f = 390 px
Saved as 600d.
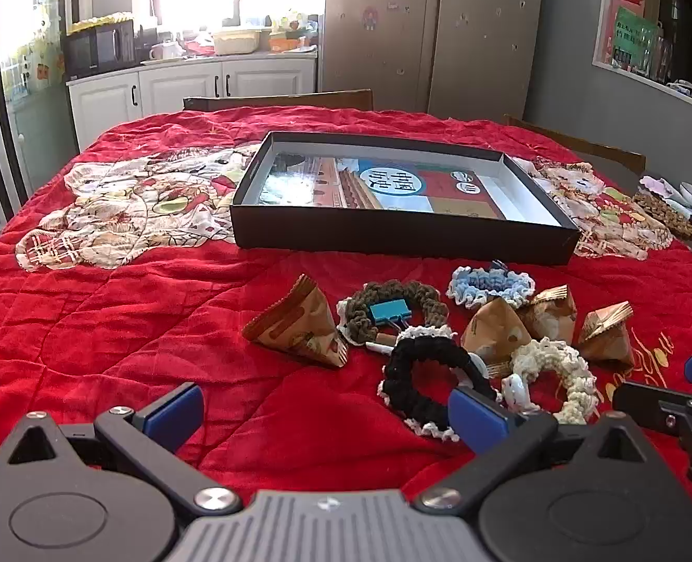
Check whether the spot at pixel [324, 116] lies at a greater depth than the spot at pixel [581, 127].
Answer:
No
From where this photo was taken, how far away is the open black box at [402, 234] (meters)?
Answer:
0.319 m
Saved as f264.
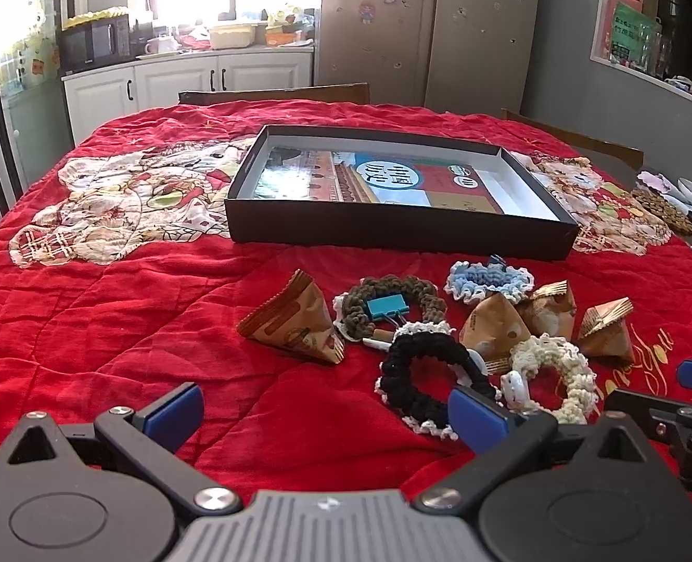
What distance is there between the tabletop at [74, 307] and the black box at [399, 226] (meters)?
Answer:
0.269 m
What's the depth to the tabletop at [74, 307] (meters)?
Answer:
0.245 m
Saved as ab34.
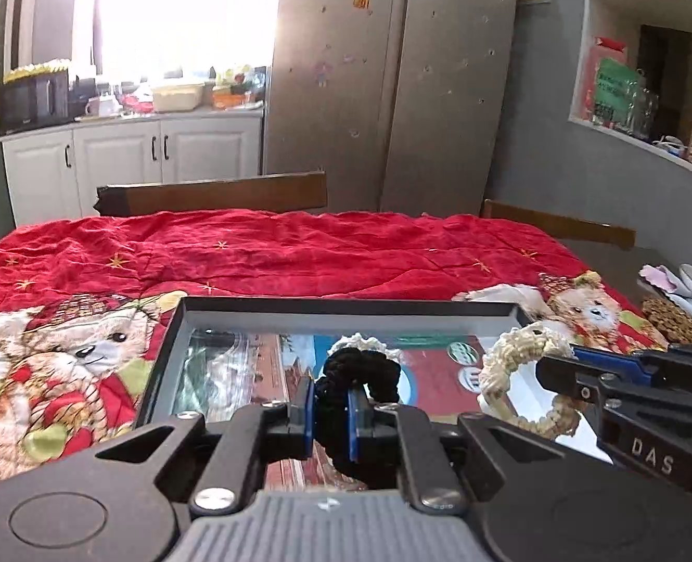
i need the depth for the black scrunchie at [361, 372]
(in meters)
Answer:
0.148 m
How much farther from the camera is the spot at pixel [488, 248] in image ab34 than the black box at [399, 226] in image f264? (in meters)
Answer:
0.257 m
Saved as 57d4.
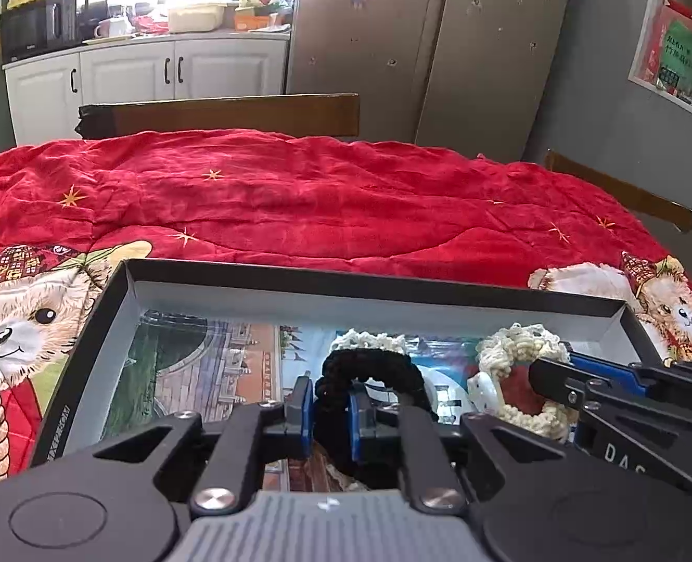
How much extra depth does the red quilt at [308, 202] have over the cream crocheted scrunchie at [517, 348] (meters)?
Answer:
0.125 m
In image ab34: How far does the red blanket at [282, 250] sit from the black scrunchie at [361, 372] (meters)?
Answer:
0.339 m
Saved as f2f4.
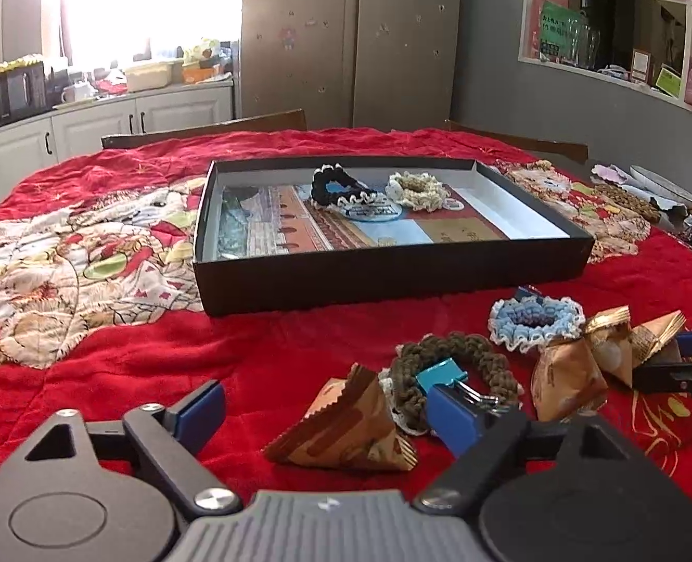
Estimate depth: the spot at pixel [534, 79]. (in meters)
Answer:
1.170 m
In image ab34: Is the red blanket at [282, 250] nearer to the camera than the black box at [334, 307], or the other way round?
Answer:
The black box
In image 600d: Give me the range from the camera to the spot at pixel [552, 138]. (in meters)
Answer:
0.885 m
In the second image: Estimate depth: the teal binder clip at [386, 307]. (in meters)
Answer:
0.258 m
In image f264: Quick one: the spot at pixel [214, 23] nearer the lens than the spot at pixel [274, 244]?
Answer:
No
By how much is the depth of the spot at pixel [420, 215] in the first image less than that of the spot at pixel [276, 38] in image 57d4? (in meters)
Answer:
0.985 m
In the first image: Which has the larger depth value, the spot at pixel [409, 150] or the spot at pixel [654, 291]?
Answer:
The spot at pixel [409, 150]
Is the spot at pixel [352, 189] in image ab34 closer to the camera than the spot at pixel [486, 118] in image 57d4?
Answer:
No
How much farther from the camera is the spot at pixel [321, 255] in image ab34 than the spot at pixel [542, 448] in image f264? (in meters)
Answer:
0.387 m
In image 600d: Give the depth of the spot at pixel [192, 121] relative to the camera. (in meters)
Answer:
0.612 m
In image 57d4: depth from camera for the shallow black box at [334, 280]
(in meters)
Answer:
0.197 m
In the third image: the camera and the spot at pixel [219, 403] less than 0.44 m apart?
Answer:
Yes
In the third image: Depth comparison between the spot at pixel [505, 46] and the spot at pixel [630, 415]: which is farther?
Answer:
The spot at pixel [505, 46]
